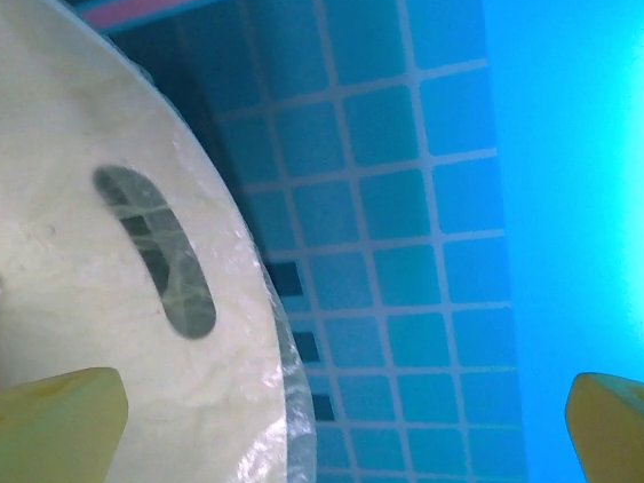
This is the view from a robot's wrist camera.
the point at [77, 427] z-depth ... 8 centimetres.
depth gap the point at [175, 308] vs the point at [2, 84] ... 8 centimetres.
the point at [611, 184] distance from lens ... 18 centimetres.
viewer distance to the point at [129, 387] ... 22 centimetres.
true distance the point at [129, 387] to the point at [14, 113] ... 14 centimetres.
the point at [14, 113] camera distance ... 15 centimetres.
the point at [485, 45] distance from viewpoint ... 18 centimetres.
